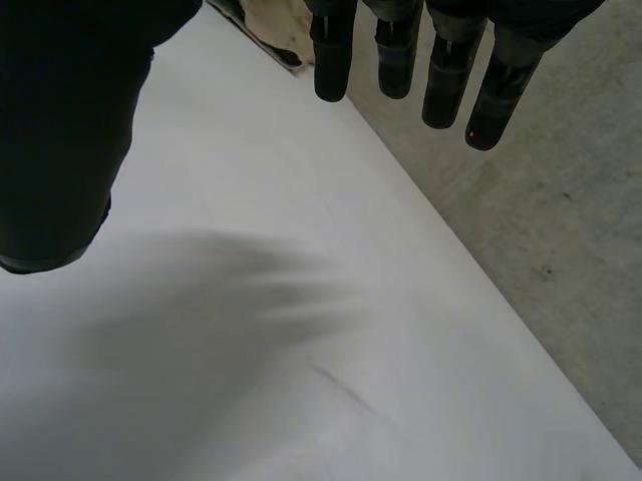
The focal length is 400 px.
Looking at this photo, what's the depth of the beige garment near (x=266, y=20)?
About 61.4 cm
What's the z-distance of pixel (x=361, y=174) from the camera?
About 51.8 cm
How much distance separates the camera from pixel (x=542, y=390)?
About 45.5 cm
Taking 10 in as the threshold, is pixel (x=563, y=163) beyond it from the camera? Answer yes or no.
Yes
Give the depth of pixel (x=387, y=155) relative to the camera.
About 72.8 cm
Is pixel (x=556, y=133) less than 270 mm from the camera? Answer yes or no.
No
